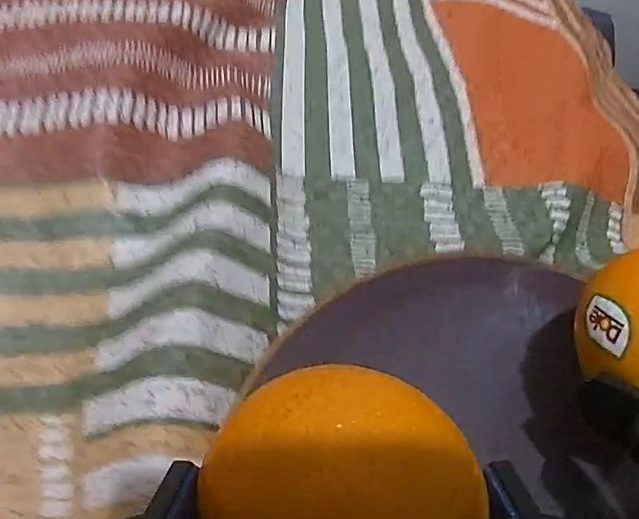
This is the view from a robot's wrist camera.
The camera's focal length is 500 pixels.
point 204,336 vs point 537,46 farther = point 537,46
depth order point 243,300 vs point 499,443 - farther = point 243,300
lens-to-point 235,96 distance (cm) = 24.2
nearer of point 480,25 and point 493,466 = point 493,466
point 480,25 to point 493,466 straight line (cm) = 31.3
Euclidean point 499,443–point 235,96 (cm) = 19.7
